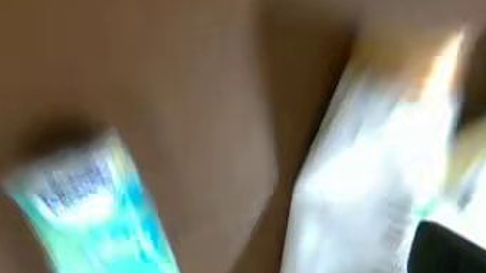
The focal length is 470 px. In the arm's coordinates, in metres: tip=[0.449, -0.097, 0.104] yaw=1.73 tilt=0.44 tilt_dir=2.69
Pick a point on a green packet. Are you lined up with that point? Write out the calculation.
Green packet: pixel (76, 191)
Spot straight below the gripper: (118, 147)
Gap right in the image ≈ -0.018 m
Gap up in the image ≈ -0.014 m
Image right, in the arm's axes = (cos(yaw), sin(yaw)) = (cos(1.73), sin(1.73)) = (-0.159, 0.987)
Image up, in the arm's axes = (-sin(yaw), cos(yaw)) = (-0.987, -0.159)
Move = gap right · image right + gap up · image up = -0.018 · (-0.159, 0.987) + (-0.014) · (-0.987, -0.159) = (0.017, -0.016) m
New position = tip + move = (0.449, -0.097) + (0.017, -0.016) = (0.466, -0.113) m
Length of the move = √(0.017² + (-0.016)²) = 0.023 m
Lined up (within 0.02 m)? 0.023 ≥ 0.02, so no
